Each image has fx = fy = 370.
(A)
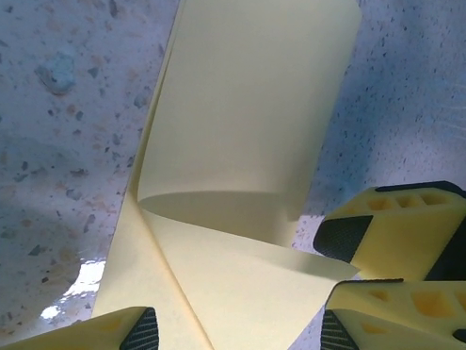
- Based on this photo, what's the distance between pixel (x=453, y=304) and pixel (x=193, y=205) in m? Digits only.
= 0.084
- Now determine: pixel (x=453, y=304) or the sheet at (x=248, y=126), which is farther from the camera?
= sheet at (x=248, y=126)
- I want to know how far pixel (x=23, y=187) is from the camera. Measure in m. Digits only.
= 0.080
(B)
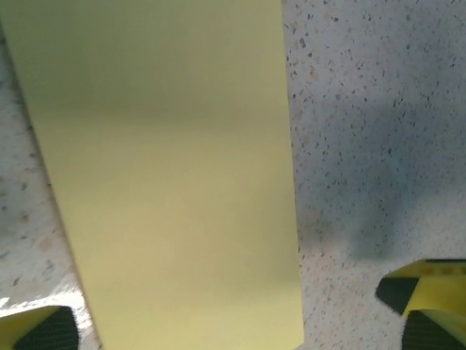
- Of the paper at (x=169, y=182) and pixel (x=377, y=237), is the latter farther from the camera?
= yes
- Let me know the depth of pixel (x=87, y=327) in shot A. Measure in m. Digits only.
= 0.075
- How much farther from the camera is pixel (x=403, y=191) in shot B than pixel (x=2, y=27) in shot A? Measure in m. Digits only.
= 0.204
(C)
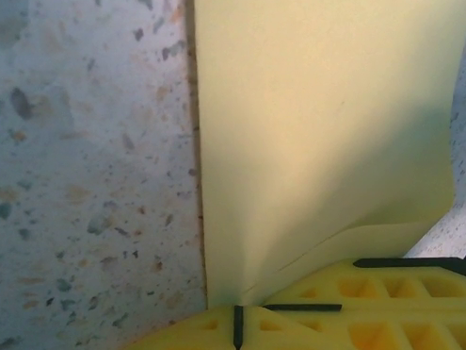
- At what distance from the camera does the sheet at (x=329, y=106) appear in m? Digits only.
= 0.085
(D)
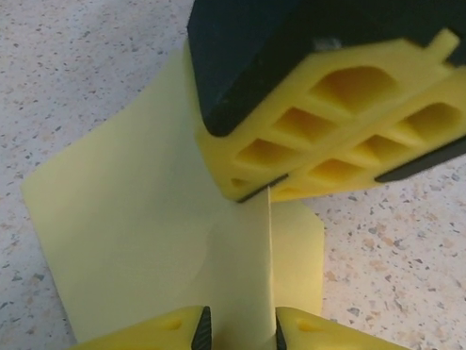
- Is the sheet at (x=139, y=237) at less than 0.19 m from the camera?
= yes
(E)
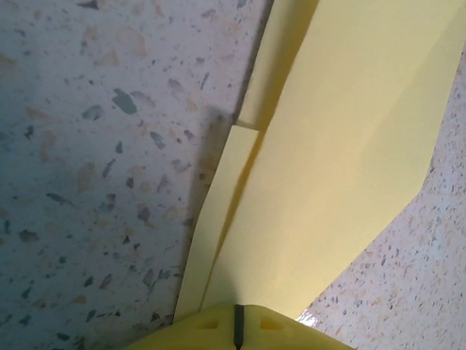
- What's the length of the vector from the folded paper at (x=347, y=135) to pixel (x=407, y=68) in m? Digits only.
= 0.035
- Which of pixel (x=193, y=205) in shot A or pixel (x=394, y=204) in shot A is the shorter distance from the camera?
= pixel (x=193, y=205) in shot A
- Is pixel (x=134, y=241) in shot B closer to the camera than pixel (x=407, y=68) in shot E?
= no
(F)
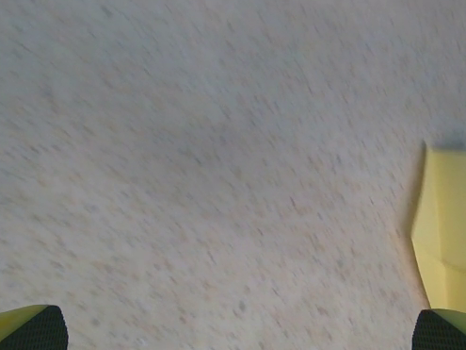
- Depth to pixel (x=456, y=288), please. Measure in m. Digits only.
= 0.293
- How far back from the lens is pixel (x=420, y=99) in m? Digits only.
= 0.347
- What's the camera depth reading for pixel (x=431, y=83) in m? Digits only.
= 0.357
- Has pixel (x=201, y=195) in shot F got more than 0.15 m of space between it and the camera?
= yes
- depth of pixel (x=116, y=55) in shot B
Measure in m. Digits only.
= 0.125
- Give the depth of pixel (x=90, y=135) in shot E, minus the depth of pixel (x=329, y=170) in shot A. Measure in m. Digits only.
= -0.123
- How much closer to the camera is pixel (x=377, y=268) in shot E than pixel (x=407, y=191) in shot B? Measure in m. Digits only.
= 0.141
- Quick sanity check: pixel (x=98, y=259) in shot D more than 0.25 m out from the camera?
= no
